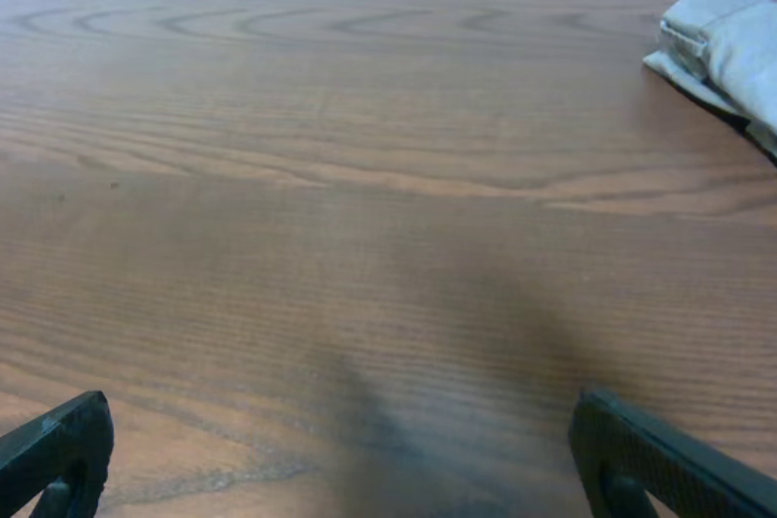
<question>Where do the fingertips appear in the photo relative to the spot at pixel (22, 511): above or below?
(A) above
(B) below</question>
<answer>(A)</answer>
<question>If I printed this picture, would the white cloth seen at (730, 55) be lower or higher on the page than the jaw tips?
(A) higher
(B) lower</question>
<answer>(A)</answer>
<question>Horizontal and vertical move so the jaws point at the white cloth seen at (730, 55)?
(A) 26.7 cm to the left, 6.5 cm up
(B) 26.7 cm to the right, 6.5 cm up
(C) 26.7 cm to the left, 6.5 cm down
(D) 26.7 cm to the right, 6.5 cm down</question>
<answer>(B)</answer>
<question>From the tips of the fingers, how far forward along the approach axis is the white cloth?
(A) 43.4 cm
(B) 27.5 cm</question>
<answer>(B)</answer>
